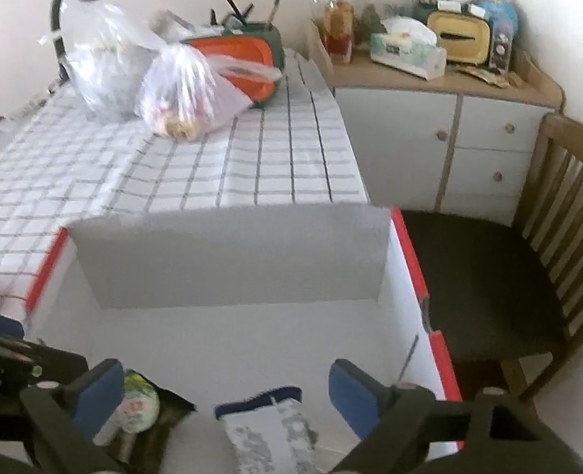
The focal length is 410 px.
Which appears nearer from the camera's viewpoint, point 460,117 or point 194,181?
point 194,181

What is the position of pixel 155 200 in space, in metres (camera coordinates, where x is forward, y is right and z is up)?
(0.516, -0.179, 0.051)

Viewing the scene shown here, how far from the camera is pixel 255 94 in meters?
0.675

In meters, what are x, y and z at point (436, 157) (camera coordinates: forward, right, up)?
(0.903, 0.344, 0.188)

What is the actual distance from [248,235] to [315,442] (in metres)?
0.169

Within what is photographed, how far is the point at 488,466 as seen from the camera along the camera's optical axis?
56 millimetres

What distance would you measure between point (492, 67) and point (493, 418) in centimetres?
106.4

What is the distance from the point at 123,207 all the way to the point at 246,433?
1.155 ft

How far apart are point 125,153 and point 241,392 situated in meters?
0.449

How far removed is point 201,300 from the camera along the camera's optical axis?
368mm

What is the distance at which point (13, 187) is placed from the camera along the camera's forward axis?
561 millimetres

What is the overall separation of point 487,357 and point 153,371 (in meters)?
0.655

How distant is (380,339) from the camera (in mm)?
343

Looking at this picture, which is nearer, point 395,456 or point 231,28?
point 395,456

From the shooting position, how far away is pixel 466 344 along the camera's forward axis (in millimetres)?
713

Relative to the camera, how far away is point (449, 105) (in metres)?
0.819

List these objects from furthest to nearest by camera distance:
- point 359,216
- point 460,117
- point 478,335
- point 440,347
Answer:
point 460,117, point 478,335, point 359,216, point 440,347

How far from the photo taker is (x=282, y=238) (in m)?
0.329

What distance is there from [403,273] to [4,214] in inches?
21.95

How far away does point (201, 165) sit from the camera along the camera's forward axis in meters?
0.576

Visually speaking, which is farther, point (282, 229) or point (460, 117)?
point (460, 117)

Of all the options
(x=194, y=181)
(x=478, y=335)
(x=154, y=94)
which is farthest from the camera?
(x=478, y=335)

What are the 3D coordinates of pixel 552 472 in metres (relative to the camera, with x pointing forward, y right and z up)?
(0.052, 0.048, -0.039)
